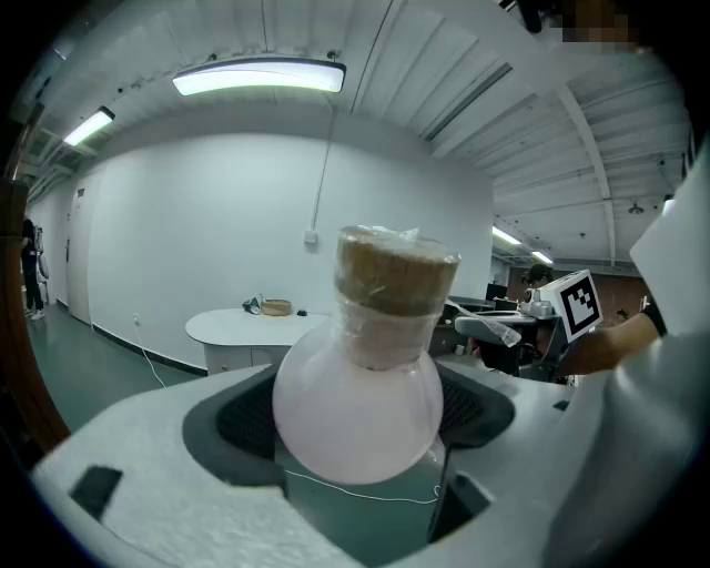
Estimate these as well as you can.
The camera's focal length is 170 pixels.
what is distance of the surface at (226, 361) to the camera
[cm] Around 66.7 centimeters.
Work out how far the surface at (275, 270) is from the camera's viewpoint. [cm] Around 118.4 centimeters.
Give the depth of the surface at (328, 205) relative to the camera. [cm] Around 121.3 centimeters.
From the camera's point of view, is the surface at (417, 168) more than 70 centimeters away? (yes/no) Yes.
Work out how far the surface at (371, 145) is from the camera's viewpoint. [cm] Around 122.0 centimeters.
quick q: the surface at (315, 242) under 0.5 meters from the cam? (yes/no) No.
